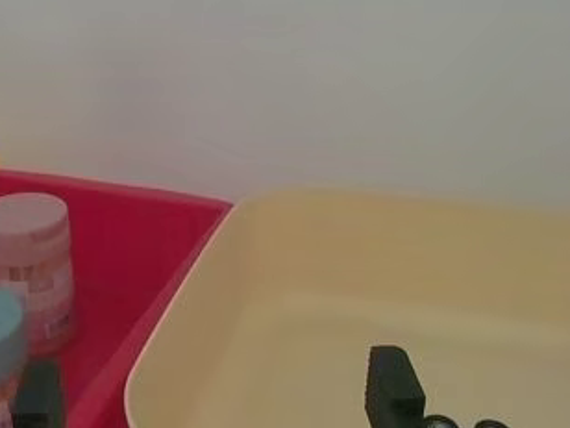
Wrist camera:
**Question:** I want to know how far point (74, 339) is from the camera. In cm, please. Tell me briefly.
**Answer:** 40.9 centimeters.

**Question:** Check: point (139, 219) nearer than 90 centimeters to camera? True or false?
**Answer:** True.

**Question:** Tell me if point (315, 423) is farther away than point (309, 63). True or false?
**Answer:** False.

**Question:** Estimate how far from the lens point (60, 271) is. In cm, please. Tell me briefly.
**Answer:** About 37.5 centimeters from the camera.

**Question:** What distance is point (528, 219) from the camera at? In cm, please. Tell me briefly.
**Answer:** 42.9 centimeters, roughly.

**Question:** How far away from the viewer does point (467, 269) sit? In cm, please. Tell me briefly.
**Answer:** Depth: 44.2 centimeters.

